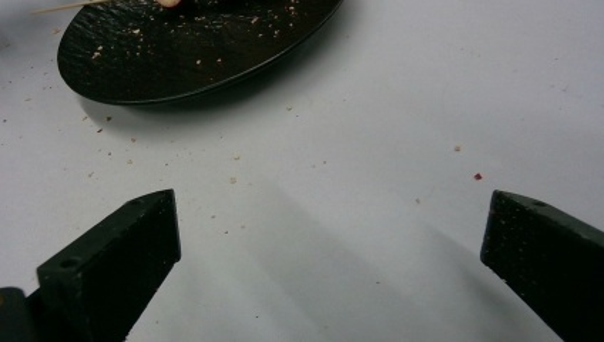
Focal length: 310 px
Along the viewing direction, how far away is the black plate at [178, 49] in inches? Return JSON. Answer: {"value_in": 8}
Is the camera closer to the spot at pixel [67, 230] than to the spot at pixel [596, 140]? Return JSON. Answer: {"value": false}
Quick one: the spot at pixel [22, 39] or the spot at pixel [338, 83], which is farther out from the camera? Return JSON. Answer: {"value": "spot at pixel [22, 39]"}
